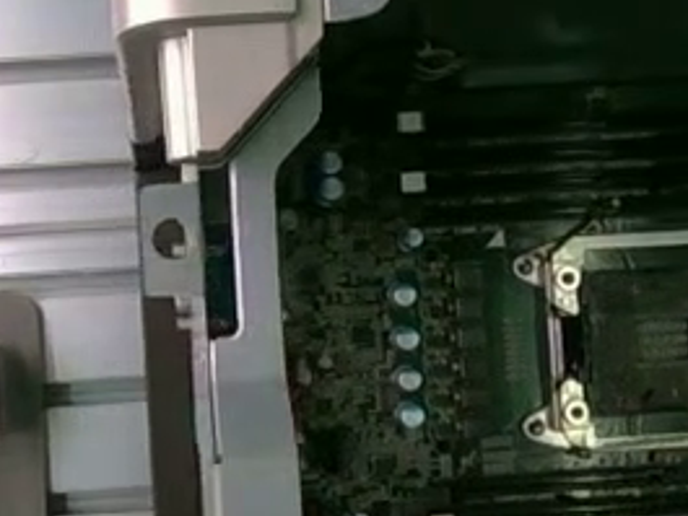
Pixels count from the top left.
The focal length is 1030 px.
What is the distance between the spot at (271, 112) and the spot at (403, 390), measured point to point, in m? 0.16
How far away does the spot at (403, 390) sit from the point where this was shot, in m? 0.36
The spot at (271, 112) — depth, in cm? 22
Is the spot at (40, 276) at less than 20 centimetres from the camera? no
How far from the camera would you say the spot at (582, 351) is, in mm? 371
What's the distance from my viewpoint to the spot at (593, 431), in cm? 37
